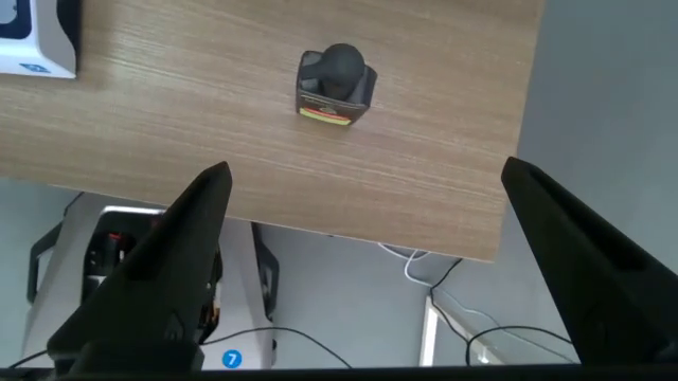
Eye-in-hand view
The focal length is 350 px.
Q1. Quick one: the point at (390, 218) or the point at (647, 38), which is farther out from the camera?
(1) the point at (390, 218)
(2) the point at (647, 38)
A1. 2

Q2. The point at (593, 153) is how far from the point at (309, 130)?
(1) 225.9 centimeters
(2) 134.6 centimeters
A2. 2

Q3. Estimate, in the real 3D scene, the distance from the point at (370, 358) to the point at (402, 134).
(1) 100.1 centimeters
(2) 63.4 centimeters
A3. 1

